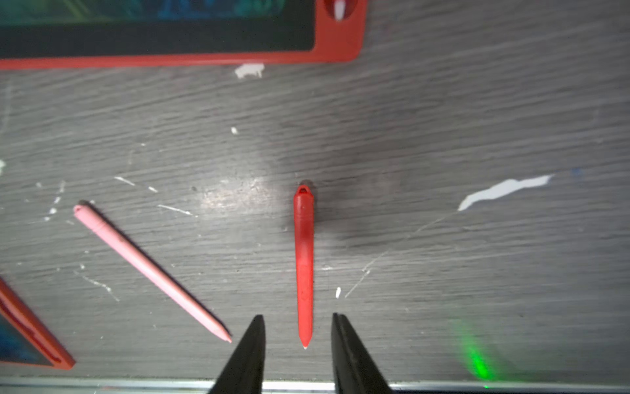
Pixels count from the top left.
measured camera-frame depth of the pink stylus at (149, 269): 0.13 metres
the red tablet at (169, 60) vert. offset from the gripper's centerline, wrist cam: 0.09 metres up
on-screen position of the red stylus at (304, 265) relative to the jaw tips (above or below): above
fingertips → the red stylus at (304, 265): 0.03 metres
